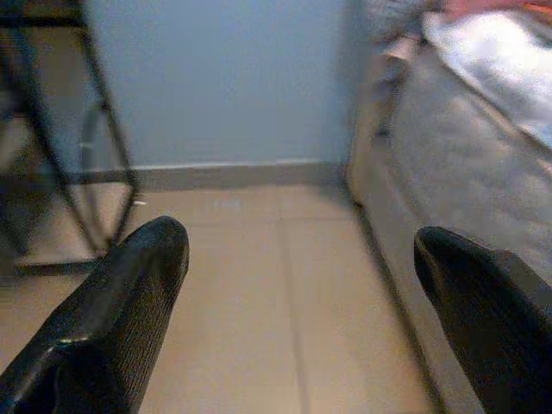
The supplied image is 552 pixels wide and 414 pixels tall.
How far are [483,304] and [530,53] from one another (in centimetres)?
57.5

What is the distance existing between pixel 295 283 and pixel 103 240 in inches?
20.09

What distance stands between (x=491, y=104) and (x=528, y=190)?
149 mm

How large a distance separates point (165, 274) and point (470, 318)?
0.228 feet

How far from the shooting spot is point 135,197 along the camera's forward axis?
3.770 feet

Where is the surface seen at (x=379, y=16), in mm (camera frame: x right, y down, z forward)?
(205, -380, 710)

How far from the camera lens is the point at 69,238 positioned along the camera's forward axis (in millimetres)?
915

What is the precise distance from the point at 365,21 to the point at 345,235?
53.5cm

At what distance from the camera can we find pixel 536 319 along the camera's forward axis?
60 mm

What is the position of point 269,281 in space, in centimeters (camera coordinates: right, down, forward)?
(-2.1, 19.2, 86.9)

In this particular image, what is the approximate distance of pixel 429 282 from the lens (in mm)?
95

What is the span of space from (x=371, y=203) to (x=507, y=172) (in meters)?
0.464

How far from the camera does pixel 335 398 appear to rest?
2.183 ft

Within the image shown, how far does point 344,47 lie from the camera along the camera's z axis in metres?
0.907

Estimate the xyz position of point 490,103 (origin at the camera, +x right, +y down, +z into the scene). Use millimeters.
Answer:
(310, -148, 512)

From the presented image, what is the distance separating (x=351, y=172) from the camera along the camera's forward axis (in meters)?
1.048

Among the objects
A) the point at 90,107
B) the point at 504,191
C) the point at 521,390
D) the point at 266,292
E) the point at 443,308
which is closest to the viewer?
the point at 521,390

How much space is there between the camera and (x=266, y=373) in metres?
0.704

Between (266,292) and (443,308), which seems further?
(266,292)

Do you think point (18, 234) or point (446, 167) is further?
point (18, 234)

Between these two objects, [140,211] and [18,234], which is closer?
[18,234]

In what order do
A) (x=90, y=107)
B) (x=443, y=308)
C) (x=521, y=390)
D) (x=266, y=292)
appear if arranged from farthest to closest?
1. (x=90, y=107)
2. (x=266, y=292)
3. (x=443, y=308)
4. (x=521, y=390)

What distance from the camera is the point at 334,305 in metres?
0.817
